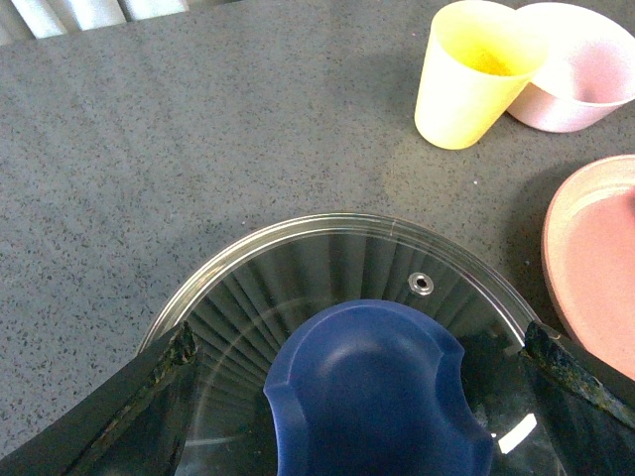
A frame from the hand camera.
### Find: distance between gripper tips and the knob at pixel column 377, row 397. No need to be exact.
I'd put it at 0.02 m.

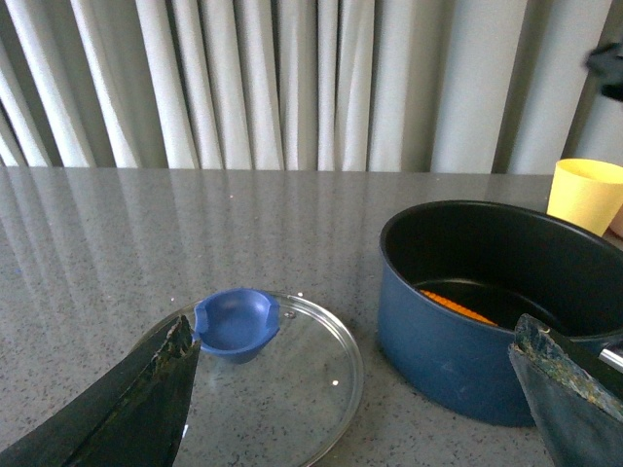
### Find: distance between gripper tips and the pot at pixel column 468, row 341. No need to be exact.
I'd put it at 0.14 m.

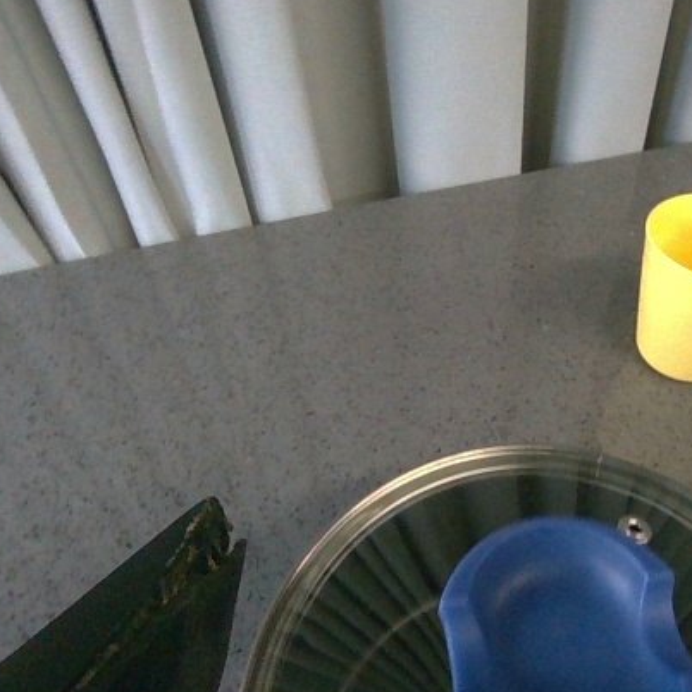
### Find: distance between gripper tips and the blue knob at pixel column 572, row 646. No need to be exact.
I'd put it at 0.07 m.

